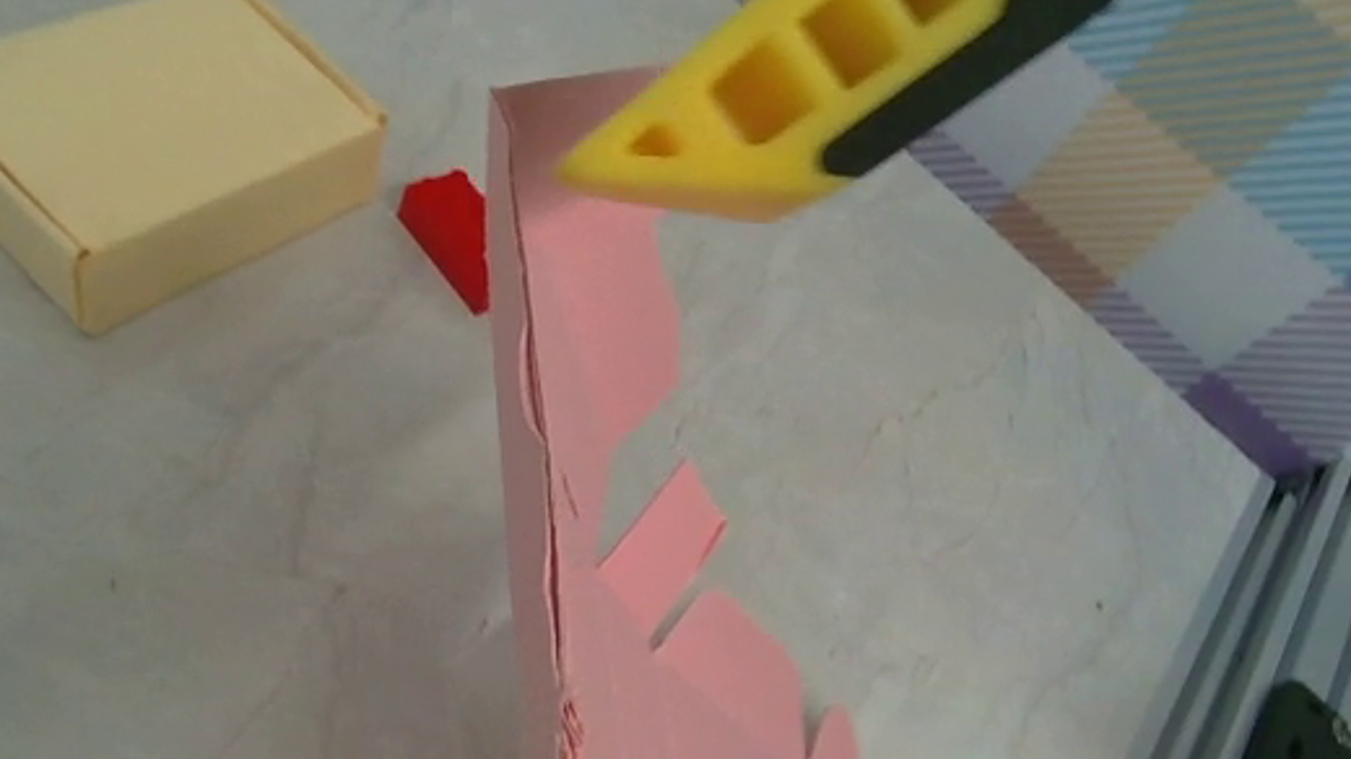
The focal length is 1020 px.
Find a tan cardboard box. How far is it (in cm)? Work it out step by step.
Position in the image: (136, 139)
Endpoints: (90, 12), (218, 273)
Span in the image = √((218 − 90)² + (273 − 12)²) = 291 px
Actual span ≈ 11.5 cm
Depth = focal length × actual span ÷ span in the image = 1020 × 11.5 ÷ 291 = 40.3 cm
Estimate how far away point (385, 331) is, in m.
0.433
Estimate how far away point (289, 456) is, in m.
0.388
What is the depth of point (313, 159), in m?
0.412
